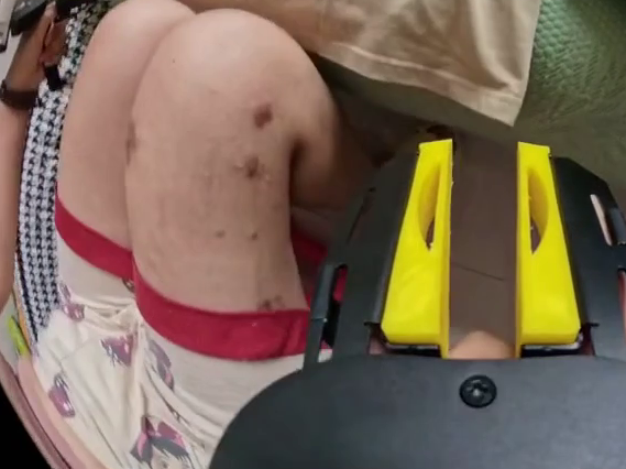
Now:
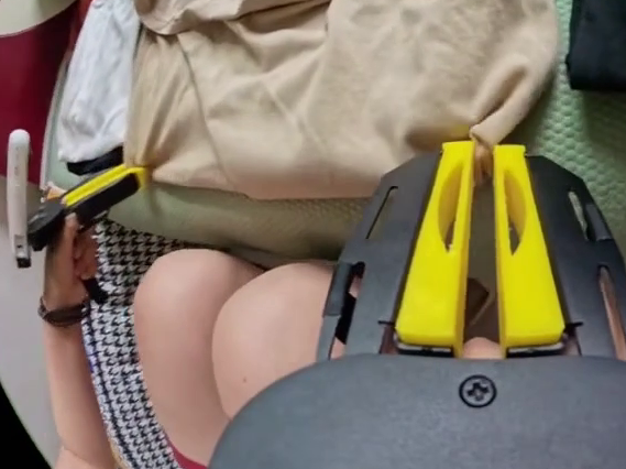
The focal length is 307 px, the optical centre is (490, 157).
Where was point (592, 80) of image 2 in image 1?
out of view
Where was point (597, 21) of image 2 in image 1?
out of view
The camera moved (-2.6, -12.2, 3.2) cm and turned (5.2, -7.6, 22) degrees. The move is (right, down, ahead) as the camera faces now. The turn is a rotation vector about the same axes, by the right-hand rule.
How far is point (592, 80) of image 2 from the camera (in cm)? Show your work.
Match in image 1: out of view, so can't triangulate
Depth by eye ≈ 18.3 cm
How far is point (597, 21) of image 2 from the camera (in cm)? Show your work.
Match in image 1: out of view, so can't triangulate
Depth by eye ≈ 18.4 cm
